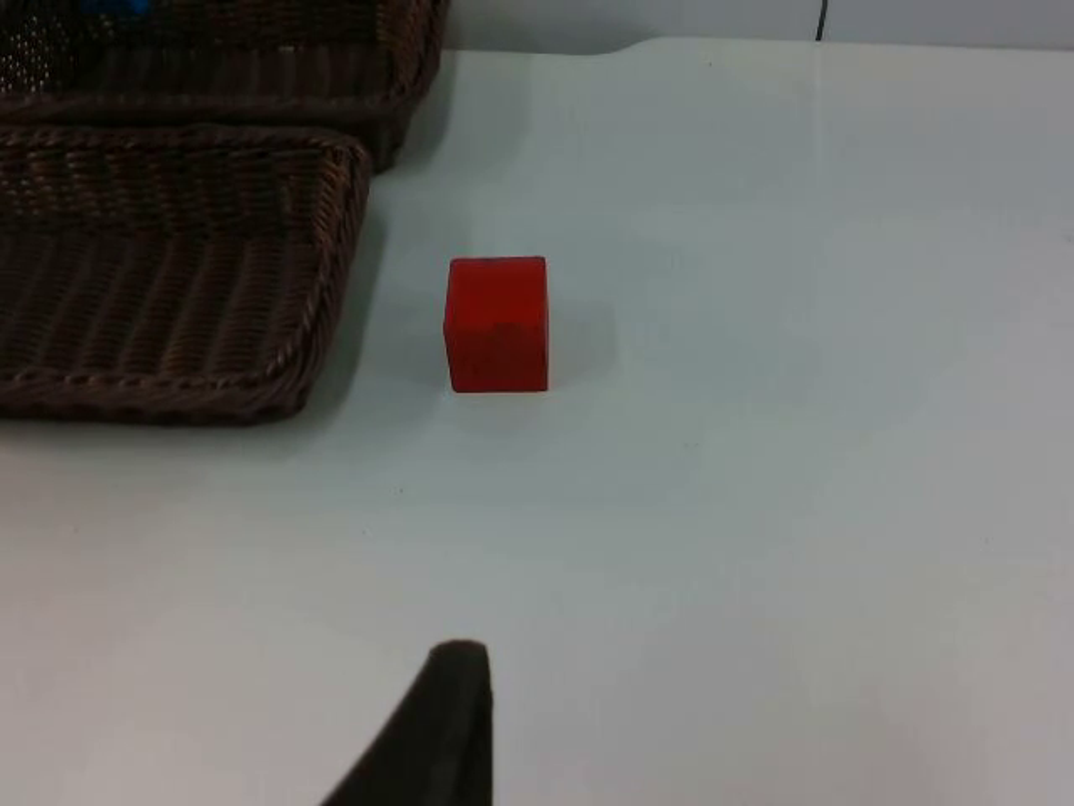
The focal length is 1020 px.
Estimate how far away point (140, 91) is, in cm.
67.9
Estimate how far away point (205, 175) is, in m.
0.566
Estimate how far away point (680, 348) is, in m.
0.535
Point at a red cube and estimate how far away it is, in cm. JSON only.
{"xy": [497, 294], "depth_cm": 49.3}
